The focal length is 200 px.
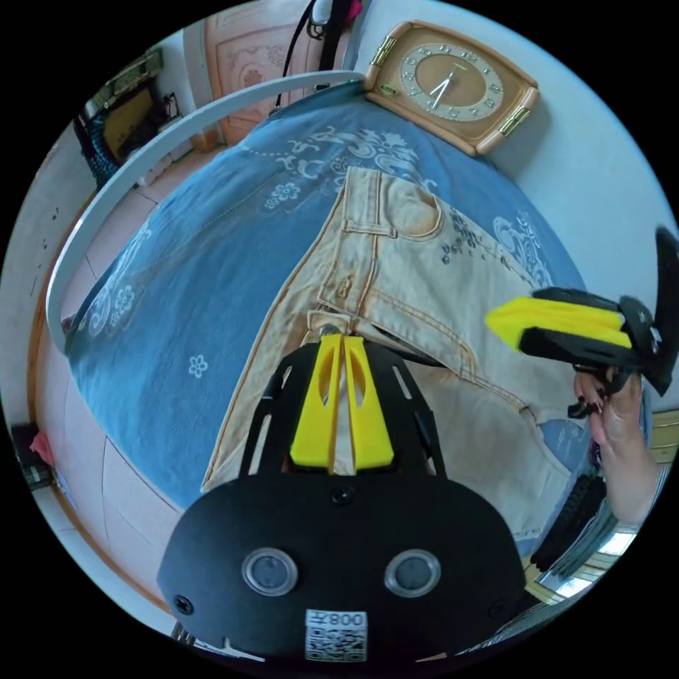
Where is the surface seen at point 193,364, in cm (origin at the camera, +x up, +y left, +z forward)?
(-2.5, 19.6, 21.4)

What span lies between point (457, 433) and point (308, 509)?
289 millimetres

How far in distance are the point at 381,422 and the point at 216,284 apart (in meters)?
0.270

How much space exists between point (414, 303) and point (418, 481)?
0.245 meters

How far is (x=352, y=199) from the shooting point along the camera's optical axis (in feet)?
0.849

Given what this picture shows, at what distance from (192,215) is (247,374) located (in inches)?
11.22

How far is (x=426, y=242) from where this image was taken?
266 mm

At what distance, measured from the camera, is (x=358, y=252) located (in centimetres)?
25.4

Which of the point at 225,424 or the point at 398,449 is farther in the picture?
the point at 225,424

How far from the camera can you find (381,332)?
0.802ft

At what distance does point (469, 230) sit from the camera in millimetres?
287

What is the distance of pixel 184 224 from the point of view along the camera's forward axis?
224 millimetres

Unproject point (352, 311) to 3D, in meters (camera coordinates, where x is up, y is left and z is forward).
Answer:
(0.042, -0.011, 0.243)

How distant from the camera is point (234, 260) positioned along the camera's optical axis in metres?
0.238

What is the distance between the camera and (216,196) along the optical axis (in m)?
0.238
